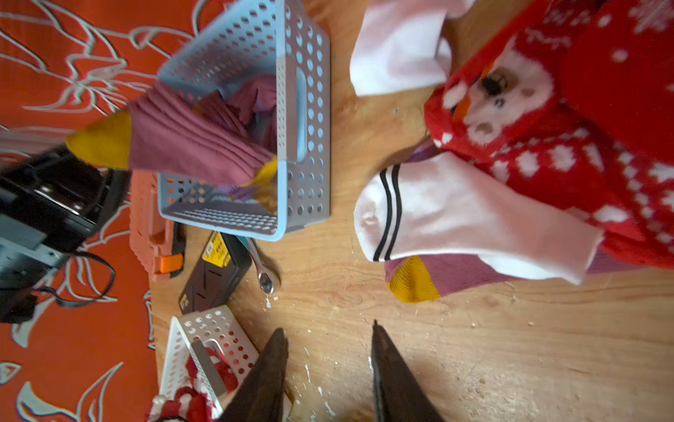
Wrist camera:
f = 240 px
Query: Would the purple sock located at column 412, row 280 be more than 43 cm from the camera in this shot?
Result: No.
Query: What's the distance from my viewpoint to the point at column 59, row 202? Report lengths in centimeters.
Result: Close to 19.2 cm.
Query: Work out how far the basket located at column 303, row 205 is from the camera's viewpoint. Report lengths in centimeters.
Result: Roughly 22.5 cm from the viewpoint.
Query: What is the depth separation between the red snowman sock located at column 529, row 109 and the point at column 178, row 170, the farther of the two? Report lengths in centimeters.
Result: 10.6 cm farther.
Query: Quick one: depth of the point at column 245, row 164? Report lengths in centimeters.
Result: 25.6 cm, roughly.
Query: how far is it the red snowman sock located at column 529, row 109 to the basket located at column 303, row 205
Report lengths in centimeters.
Result: approx 17.3 cm
Query: Which lies at a shorter distance from the camera: the point at column 230, row 387 or the point at column 358, row 68?
Result: It's the point at column 358, row 68.
Query: How far back from the lens is the point at column 169, row 109? Report lengths in centimeters.
Result: About 21.9 cm from the camera.
